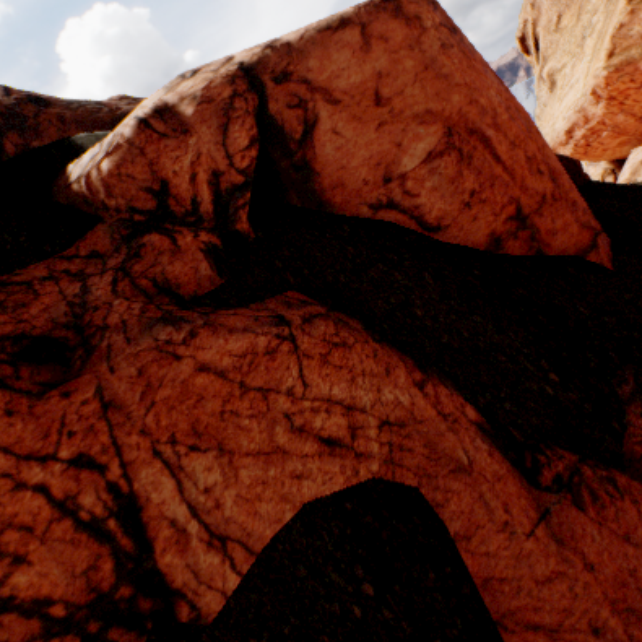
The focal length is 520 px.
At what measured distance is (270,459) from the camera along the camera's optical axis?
4.85 meters

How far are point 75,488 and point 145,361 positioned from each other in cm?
114

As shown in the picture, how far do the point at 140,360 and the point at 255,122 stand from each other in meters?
3.35

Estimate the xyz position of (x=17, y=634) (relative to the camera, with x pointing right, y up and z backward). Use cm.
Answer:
(-198, -203, -379)

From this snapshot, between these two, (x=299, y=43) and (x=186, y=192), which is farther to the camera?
(x=299, y=43)

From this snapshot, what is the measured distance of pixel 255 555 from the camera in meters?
4.58

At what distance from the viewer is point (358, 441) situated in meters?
5.04

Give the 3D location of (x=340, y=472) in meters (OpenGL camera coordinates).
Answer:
(0.19, -1.35, -4.94)

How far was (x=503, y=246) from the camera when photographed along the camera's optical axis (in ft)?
22.5

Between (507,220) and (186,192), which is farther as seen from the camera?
(507,220)

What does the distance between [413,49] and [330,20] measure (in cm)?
124

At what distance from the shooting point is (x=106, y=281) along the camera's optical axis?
219 inches

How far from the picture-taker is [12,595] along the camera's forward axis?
387cm

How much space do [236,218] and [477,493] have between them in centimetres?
385

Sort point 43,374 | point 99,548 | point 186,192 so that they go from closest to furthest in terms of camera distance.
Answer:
point 99,548 → point 43,374 → point 186,192

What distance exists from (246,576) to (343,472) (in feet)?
3.75

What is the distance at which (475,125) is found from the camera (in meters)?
6.56

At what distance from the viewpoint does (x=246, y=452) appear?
15.8 feet

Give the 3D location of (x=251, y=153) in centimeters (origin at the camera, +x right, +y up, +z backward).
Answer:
(-84, 205, -617)

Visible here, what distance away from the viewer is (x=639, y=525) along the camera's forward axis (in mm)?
4990

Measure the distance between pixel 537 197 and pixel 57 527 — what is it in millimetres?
6508

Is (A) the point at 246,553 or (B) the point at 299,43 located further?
(B) the point at 299,43

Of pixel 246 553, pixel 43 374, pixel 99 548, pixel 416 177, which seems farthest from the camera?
pixel 416 177
